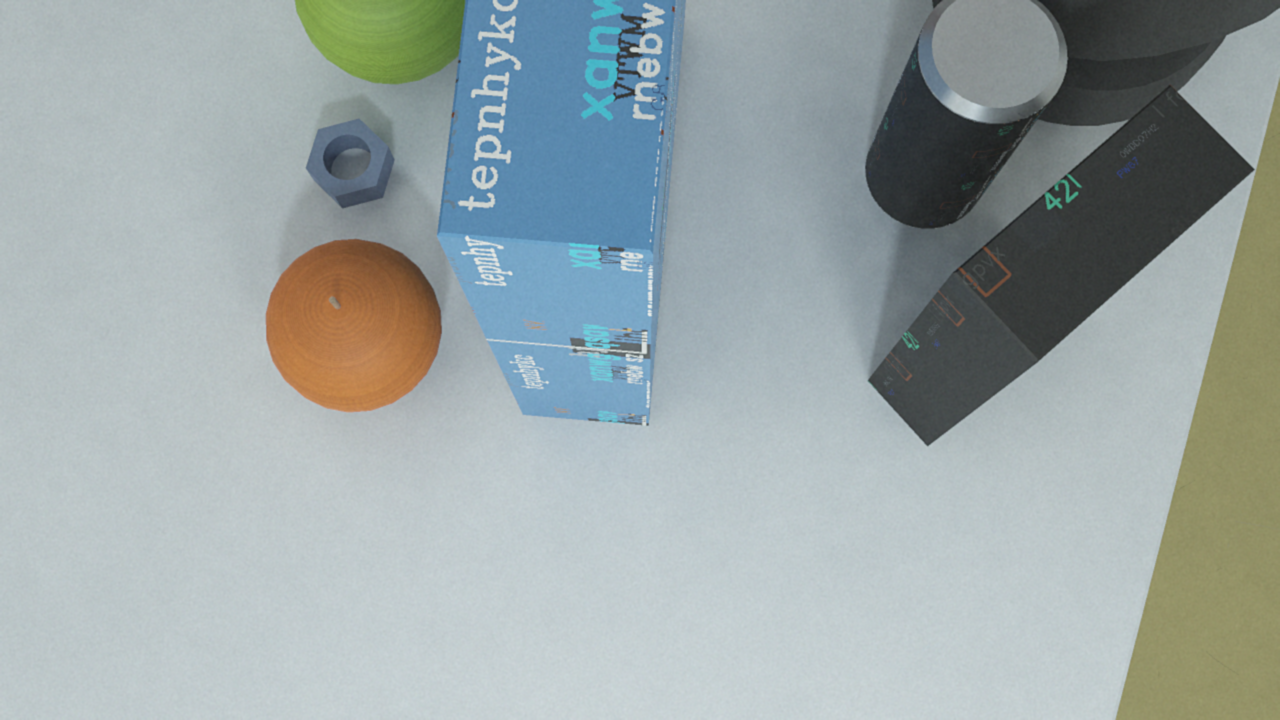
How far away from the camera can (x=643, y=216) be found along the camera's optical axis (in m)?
0.358

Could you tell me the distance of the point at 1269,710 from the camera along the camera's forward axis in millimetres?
1313

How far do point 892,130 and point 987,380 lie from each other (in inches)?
4.98

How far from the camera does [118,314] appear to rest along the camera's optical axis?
0.625 meters

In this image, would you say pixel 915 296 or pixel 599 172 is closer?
pixel 599 172

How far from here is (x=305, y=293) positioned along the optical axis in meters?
0.561

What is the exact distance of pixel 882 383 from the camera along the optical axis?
0.601 m

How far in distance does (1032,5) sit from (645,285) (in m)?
0.213

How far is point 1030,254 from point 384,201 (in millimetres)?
304

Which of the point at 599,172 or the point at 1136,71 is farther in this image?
the point at 1136,71

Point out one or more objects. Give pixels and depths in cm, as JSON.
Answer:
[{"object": "can", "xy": [963, 107], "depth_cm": 50.5}]

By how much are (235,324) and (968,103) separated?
325 mm

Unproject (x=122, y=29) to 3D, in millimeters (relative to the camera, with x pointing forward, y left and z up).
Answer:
(653, 236, 151)

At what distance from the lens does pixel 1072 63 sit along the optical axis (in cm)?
61.2

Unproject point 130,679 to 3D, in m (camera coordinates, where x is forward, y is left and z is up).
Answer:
(0.593, 0.211, -0.132)

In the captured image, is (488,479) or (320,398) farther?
(488,479)

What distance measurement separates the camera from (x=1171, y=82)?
0.612 metres

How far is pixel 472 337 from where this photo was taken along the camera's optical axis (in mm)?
623
